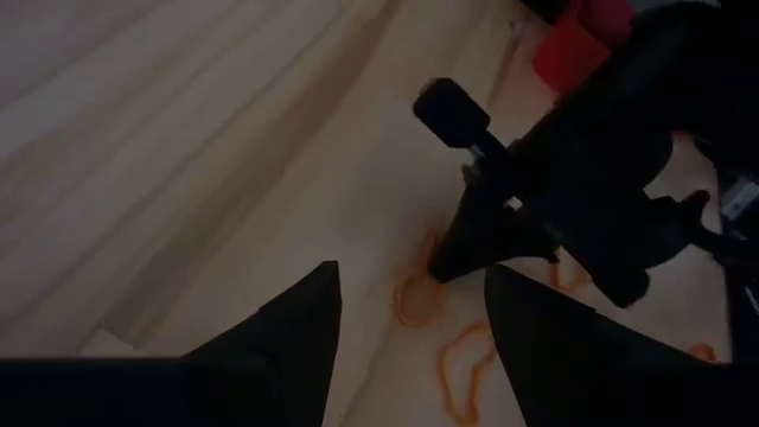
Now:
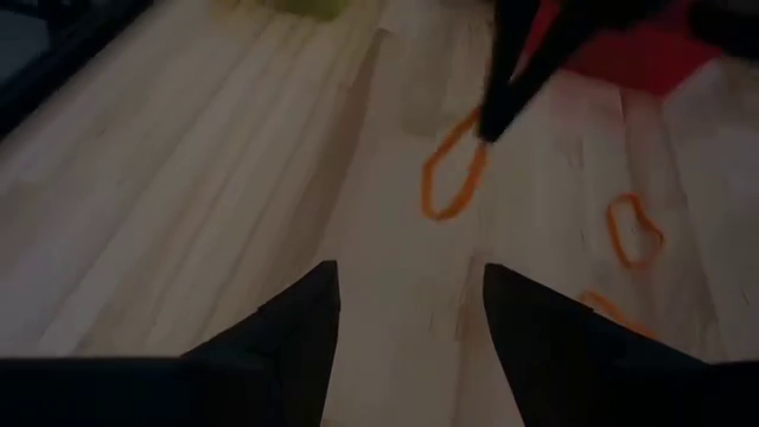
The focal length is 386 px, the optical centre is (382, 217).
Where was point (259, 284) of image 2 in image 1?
[209, 188]
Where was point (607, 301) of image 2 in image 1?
hidden
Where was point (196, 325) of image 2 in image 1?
[125, 208]
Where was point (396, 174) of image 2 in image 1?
[382, 131]
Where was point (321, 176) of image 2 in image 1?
[308, 103]
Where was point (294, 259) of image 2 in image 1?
[254, 176]
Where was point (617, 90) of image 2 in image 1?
hidden
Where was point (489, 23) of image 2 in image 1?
[512, 21]
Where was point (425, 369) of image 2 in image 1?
[352, 325]
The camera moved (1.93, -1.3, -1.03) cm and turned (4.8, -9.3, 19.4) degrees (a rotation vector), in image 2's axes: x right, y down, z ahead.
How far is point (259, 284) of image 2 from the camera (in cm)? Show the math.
In image 1: (209, 188)
Lens distortion: small
With the camera's turn undone = (209, 188) rotated by (-4.8, 9.3, -19.4) degrees = (284, 266)
Shift in x = 284 - 259 = 25 px
Pixels from centre = 284 - 382 = -98 px
Depth = (focal length * move right - pixels from centre * move ahead) / shift = (386 * 1.93 - (-98) * (-1.03)) / 25 = (744.98 - 100.94) / 25 = 644.04 / 25 = 25.8 cm
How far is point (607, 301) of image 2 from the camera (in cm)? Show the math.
In image 1: hidden, so can't triangulate
Depth by eye ~ 27.6 cm
